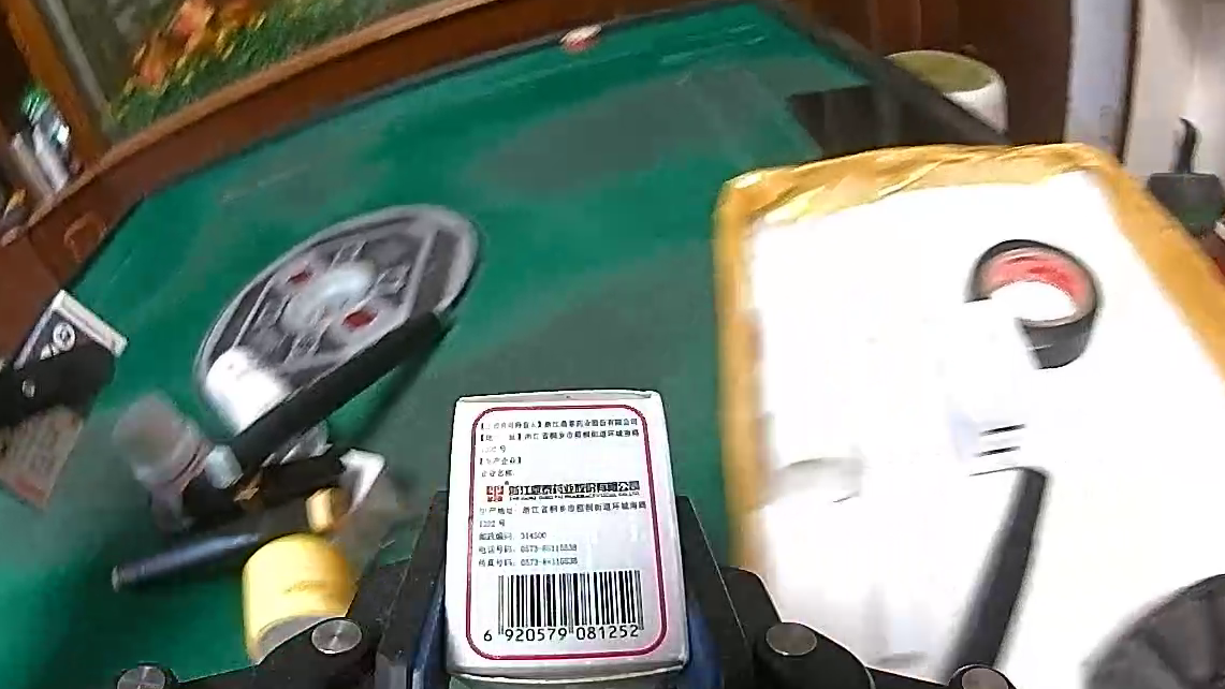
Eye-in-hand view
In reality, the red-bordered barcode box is 0.033 meters wide.
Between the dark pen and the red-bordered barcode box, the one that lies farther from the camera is the dark pen.
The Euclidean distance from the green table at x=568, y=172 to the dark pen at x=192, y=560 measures 0.317 meters.
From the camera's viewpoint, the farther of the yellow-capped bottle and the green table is the green table.
